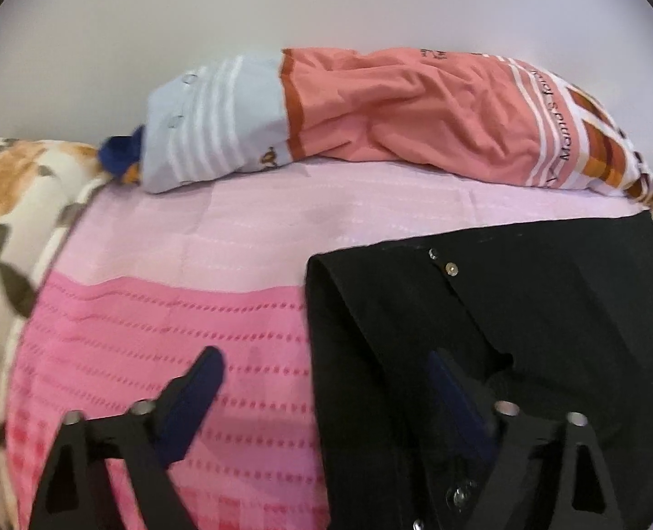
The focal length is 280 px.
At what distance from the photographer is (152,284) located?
175mm

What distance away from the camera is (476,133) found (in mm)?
232

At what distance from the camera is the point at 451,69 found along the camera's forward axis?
0.224m

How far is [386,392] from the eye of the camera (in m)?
0.132

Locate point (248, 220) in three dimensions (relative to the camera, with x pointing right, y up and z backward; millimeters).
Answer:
(-61, 35, -214)

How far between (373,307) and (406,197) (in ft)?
0.413

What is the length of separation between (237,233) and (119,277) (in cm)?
10.3

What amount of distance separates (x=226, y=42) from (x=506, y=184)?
1.254 ft

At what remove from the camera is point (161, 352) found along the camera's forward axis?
149 mm

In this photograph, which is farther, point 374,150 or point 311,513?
point 374,150

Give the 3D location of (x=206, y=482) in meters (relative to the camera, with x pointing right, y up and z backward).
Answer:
(-0.065, -0.117, -0.108)

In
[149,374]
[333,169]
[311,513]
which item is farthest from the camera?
[333,169]

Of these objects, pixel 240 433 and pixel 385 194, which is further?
pixel 385 194

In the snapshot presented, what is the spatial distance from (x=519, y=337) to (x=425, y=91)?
0.223m

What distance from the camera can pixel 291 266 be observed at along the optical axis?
0.192 meters

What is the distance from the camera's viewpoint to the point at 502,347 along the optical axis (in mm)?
141

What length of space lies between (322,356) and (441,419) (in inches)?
2.88

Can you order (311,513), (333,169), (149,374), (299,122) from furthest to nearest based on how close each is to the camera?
(333,169)
(299,122)
(149,374)
(311,513)

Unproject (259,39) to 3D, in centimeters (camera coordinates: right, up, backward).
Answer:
(-8.3, 28.3, -26.0)

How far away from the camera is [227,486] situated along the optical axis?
108mm

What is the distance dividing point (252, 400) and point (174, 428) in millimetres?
81

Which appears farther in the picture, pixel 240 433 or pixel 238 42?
pixel 238 42

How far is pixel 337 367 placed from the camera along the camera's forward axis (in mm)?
144
